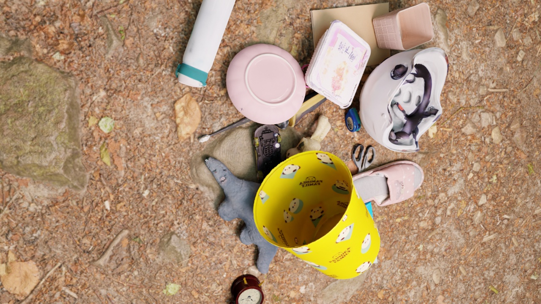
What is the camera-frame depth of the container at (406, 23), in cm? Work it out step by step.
Opposite edges: (375, 36), (432, 21)
Actual size parallel to the image plane: about 14.0 cm
Size in pixels = sqrt((432 - 375)^2 + (36 - 21)^2) = 59 px
Focal length: about 390 px
Depth = focal length * actual size / size in pixels = 390 * 14.0 / 59 = 92.5 cm
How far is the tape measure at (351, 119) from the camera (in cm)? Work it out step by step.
Opposite edges: (350, 108), (357, 131)
Actual size parallel to the image plane: about 6.2 cm
Size in pixels = sqrt((357 - 350)^2 + (131 - 108)^2) = 24 px
Depth = focal length * actual size / size in pixels = 390 * 6.2 / 24 = 100.8 cm
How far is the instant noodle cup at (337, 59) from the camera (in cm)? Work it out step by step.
Opposite edges: (351, 29), (324, 97)
Actual size parallel to the image plane: about 17.2 cm
Size in pixels = sqrt((351 - 324)^2 + (97 - 29)^2) = 73 px
Depth = focal length * actual size / size in pixels = 390 * 17.2 / 73 = 91.9 cm
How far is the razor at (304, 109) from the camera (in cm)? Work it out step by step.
Opposite edges: (279, 127), (320, 94)
Actual size parallel to the image plane: about 12.9 cm
Size in pixels = sqrt((320 - 279)^2 + (127 - 94)^2) = 53 px
Depth = focal length * actual size / size in pixels = 390 * 12.9 / 53 = 94.9 cm
